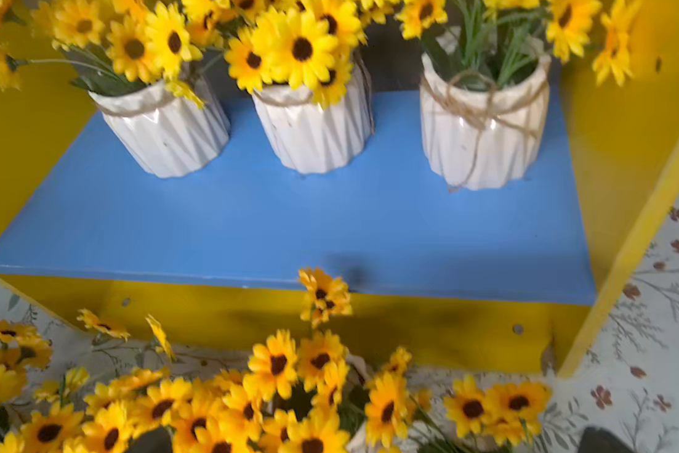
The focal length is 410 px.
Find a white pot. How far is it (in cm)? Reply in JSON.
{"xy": [315, 138], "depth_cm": 33.2}
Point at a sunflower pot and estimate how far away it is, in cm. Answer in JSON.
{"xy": [175, 136], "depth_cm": 35.9}
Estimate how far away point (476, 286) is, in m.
0.279
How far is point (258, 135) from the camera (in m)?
0.406
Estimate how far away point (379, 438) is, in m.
0.228
